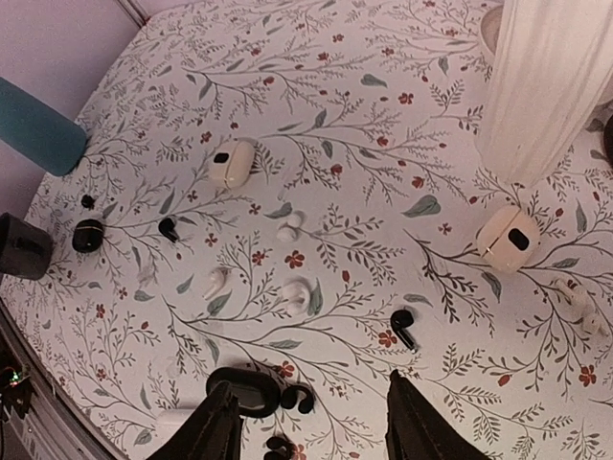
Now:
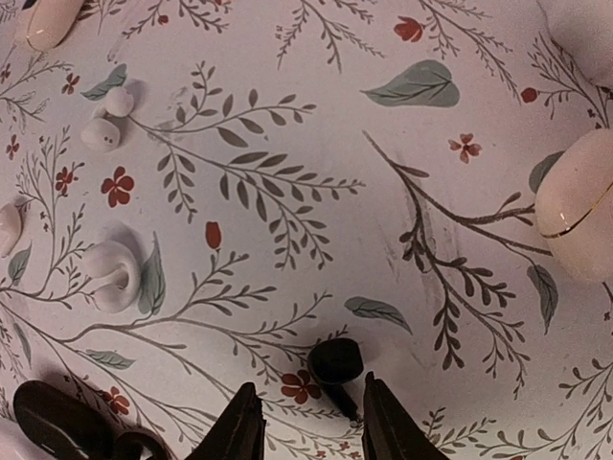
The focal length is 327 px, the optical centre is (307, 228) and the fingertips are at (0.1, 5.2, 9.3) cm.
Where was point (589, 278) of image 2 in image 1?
[509, 270]
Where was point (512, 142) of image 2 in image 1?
[466, 222]
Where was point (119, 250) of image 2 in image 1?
[300, 286]
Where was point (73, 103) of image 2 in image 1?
[259, 219]
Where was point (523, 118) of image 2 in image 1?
[471, 211]
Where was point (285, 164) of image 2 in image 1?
[374, 245]
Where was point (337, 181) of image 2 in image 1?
[395, 249]
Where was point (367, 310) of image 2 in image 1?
[412, 299]
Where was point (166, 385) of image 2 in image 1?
[319, 352]
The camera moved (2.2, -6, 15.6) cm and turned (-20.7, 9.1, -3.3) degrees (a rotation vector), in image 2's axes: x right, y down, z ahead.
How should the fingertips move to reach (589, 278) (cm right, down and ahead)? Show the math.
Same point in image 1: (509, 270)
Lens distortion: too large to triangulate
Estimated depth ~ 8.1 cm
Right of the camera ~ 9.6 cm
Down from the camera ~ 1.7 cm
Offset = (right, down, depth) - fingertips = (9.6, 1.7, 8.1) - (0.1, 5.2, 9.3) = (9.5, -3.5, -1.2) cm
Between the fingers? no
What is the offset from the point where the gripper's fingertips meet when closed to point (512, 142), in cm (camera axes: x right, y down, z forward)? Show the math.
Same point in image 1: (466, 222)
Lens distortion: large, but it mostly cancels out here
Without the rotation = (466, 222) rotated by (20.7, -9.1, 3.3) degrees = (417, 110)
Disparity in x = 417 - 512 = -95 px
Pixels from centre = 417 - 307 = 110 px
Depth = (focal length * move right - pixels from centre * move ahead) / disparity = (327 * 2.2 - 110 * 15.6) / (-95) = (719.4 - 1716) / (-95) = -996.6 / (-95) = 10.5 cm
Right of the camera ~ 7.8 cm
Down from the camera ~ -3.3 cm
Offset = (right, down, depth) - fingertips = (7.8, -3.3, 10.5) - (0.1, 5.2, 9.3) = (7.7, -8.5, 1.2) cm
Between the fingers? no
